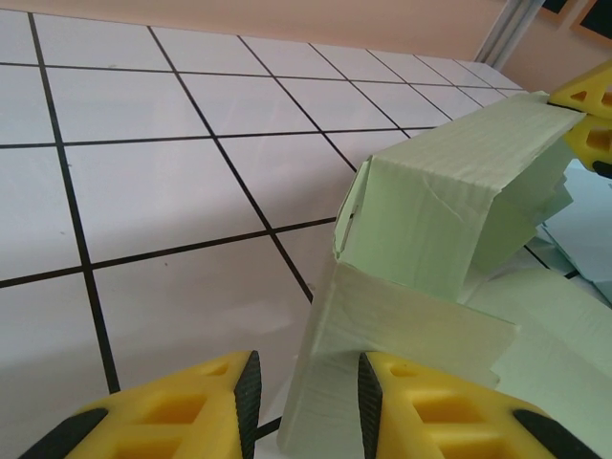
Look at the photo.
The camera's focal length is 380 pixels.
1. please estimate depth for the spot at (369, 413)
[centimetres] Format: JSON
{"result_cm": 8.1}
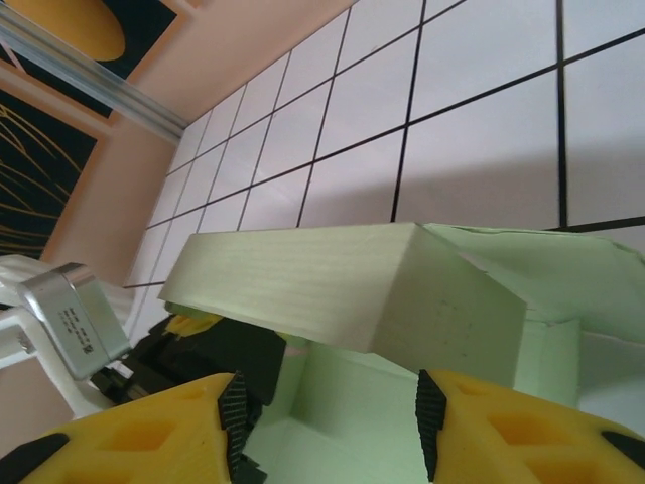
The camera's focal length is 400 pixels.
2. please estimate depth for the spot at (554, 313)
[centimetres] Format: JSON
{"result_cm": 15.4}
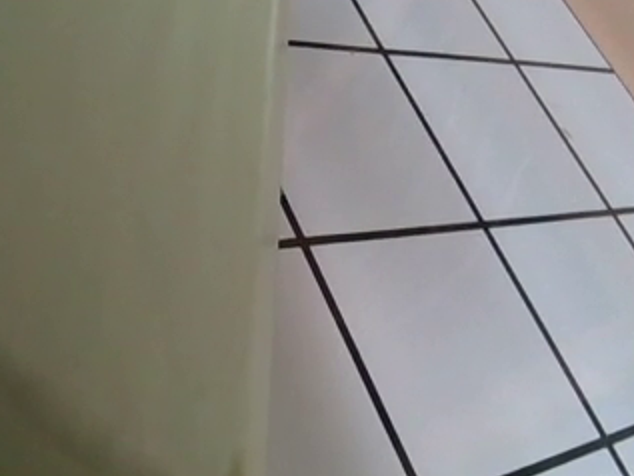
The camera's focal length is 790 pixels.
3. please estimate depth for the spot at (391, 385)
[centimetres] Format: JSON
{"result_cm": 26.7}
